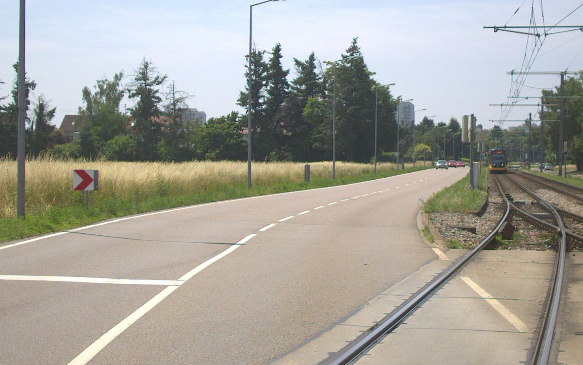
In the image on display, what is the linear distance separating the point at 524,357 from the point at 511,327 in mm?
1762

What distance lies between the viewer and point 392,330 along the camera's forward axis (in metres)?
11.4

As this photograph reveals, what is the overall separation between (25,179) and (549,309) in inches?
699

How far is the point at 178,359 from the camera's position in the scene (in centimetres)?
942

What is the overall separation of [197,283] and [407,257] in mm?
5279

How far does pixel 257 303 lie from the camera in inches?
509

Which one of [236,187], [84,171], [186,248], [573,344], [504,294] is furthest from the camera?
[236,187]

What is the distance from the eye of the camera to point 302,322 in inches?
459

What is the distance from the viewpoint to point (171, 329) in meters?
11.0

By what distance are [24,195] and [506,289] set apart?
15.4m

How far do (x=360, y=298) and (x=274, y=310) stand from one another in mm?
1511

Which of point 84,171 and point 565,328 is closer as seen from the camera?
point 565,328

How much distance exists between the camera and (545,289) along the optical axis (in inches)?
583

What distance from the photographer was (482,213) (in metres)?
35.2

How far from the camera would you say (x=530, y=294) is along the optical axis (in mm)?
14271

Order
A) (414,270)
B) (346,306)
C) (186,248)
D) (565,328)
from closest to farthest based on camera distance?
(565,328) < (346,306) < (414,270) < (186,248)

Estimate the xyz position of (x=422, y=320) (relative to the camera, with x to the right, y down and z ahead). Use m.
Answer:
(1.27, 1.33, 11.92)

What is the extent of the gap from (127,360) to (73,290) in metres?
4.65

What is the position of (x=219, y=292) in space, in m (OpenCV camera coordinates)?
(-0.82, 1.24, 14.02)

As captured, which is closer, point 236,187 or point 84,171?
point 84,171

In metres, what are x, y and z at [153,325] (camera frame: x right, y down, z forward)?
(-1.26, 1.29, 11.23)

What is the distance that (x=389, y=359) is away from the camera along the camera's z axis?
31.8 feet

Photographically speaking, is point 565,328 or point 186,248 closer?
point 565,328
